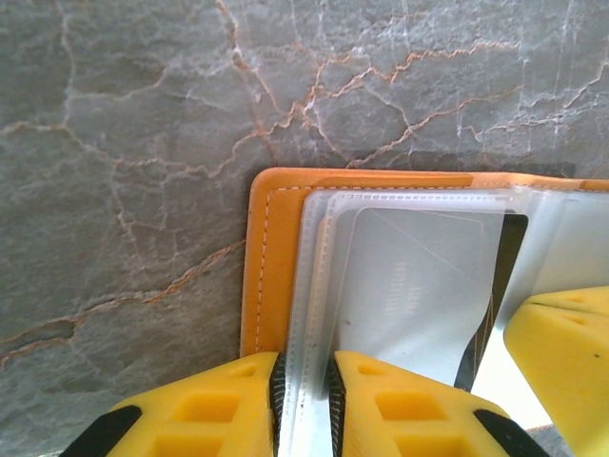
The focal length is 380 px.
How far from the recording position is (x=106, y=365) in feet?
0.253

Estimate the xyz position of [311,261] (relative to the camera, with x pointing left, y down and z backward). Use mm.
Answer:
(-3, 7, -86)

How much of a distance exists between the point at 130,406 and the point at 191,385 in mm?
11

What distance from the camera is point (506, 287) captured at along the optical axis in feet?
0.383

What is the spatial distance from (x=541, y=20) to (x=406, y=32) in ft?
0.148

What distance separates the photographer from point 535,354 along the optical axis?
0.356ft

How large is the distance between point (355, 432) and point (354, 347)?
3.8 cm

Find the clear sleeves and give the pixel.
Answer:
(419, 287)

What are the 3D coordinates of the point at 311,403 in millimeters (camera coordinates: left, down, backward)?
(-3, 47, -101)

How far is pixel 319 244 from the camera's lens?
0.085 metres

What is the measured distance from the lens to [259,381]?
0.073 metres

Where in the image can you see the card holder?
(270, 287)

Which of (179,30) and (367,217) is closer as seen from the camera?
(179,30)

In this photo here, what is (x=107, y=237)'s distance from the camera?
69 millimetres

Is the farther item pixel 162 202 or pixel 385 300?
pixel 385 300

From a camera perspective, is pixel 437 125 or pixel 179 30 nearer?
pixel 179 30

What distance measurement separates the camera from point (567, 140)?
12.0 centimetres

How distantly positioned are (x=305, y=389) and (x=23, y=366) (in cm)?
6.3

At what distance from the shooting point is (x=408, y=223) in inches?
3.65
